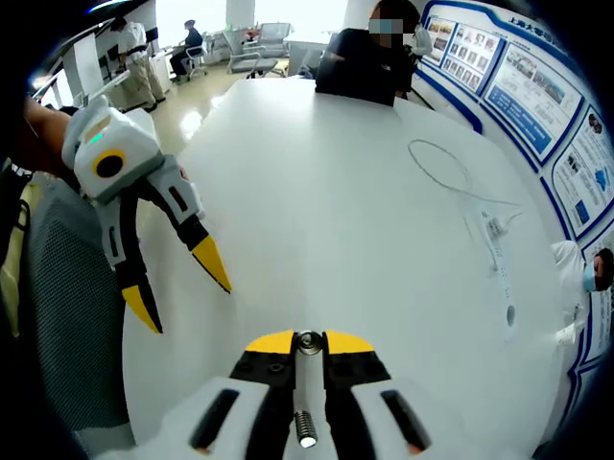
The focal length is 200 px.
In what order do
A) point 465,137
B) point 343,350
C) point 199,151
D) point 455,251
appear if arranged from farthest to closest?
1. point 465,137
2. point 199,151
3. point 455,251
4. point 343,350

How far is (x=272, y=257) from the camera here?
0.712 feet

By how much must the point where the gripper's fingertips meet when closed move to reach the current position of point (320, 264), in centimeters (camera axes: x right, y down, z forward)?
(0.7, -3.1, 9.4)

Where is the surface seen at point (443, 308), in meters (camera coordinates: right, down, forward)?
(0.171, 0.092, 0.207)

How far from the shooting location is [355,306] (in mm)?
201

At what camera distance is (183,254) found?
0.20 metres

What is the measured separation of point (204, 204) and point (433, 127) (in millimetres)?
600

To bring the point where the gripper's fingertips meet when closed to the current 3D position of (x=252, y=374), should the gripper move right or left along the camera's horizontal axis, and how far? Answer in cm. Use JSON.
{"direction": "left", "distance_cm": 2.5}

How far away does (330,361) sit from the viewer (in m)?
0.07

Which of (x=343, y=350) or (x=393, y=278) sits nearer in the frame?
(x=343, y=350)

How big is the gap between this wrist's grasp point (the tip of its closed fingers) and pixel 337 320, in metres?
0.07

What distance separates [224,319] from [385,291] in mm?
175

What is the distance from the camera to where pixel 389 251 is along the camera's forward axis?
0.24 meters

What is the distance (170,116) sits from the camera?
1.61 meters

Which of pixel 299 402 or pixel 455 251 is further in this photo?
pixel 455 251

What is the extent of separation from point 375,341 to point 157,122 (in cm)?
272.9

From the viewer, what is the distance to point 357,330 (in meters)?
0.19

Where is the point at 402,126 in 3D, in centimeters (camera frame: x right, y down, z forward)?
(22.6, -27.2, 40.6)

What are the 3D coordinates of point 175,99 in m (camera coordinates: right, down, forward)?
(-1.903, -1.934, 1.856)

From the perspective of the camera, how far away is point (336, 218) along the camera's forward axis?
0.25m

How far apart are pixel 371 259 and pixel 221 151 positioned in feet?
0.92

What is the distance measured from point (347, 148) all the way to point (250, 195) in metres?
0.19

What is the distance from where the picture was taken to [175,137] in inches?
55.57

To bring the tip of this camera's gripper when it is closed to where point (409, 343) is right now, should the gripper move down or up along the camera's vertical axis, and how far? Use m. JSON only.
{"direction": "down", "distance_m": 0.058}

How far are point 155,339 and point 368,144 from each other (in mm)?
442

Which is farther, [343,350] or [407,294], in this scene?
[407,294]

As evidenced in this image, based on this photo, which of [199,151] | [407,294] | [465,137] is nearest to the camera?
[407,294]
